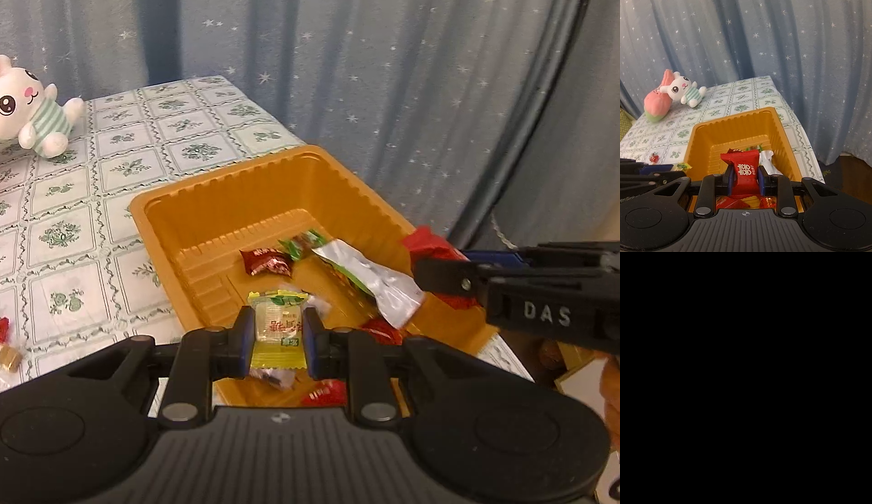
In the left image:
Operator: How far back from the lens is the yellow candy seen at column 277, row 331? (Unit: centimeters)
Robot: around 14.4 centimeters
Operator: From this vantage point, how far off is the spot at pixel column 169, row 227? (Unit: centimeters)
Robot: around 29.9 centimeters
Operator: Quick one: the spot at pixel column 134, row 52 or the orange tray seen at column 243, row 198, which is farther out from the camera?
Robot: the spot at pixel column 134, row 52
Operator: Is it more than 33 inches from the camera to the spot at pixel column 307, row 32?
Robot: no
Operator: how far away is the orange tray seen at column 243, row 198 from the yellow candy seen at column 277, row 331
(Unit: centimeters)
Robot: around 22.0 centimeters
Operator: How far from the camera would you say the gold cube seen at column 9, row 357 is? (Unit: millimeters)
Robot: around 198 millimeters
